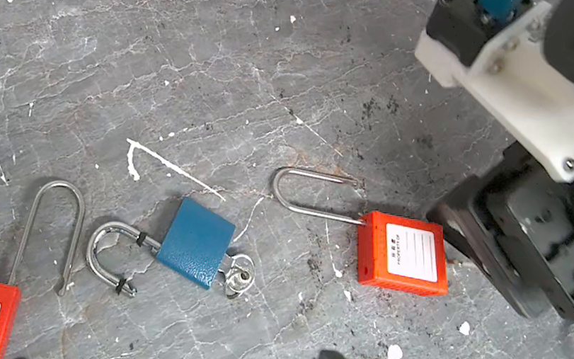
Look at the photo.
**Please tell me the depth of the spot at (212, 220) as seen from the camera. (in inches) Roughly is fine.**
11 inches from the camera.

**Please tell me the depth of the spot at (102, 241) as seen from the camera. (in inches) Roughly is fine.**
10 inches from the camera.

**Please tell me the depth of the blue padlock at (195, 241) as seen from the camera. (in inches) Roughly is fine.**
11 inches from the camera.

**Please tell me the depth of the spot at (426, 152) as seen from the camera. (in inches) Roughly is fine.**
14 inches from the camera.

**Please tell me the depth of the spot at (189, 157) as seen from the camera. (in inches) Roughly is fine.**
12 inches from the camera.

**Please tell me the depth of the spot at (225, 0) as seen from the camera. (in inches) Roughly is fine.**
13 inches from the camera.

